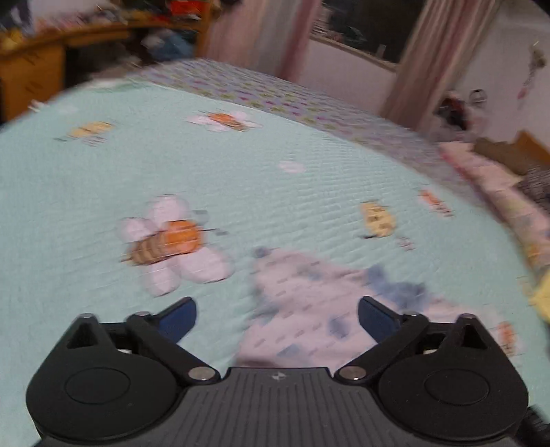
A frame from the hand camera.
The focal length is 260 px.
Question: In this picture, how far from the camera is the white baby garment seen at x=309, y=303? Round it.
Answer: That's 0.25 meters.

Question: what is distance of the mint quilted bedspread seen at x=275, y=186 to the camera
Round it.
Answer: 0.40 meters or so.

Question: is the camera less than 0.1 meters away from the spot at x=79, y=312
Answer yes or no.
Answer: No.

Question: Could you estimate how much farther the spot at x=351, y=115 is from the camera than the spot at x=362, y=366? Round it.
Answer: 0.97 meters behind.

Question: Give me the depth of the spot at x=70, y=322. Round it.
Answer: 0.16 meters from the camera.

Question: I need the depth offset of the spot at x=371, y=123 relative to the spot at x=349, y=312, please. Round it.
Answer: Something like 0.80 meters.

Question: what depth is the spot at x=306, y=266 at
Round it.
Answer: 0.28 meters from the camera.

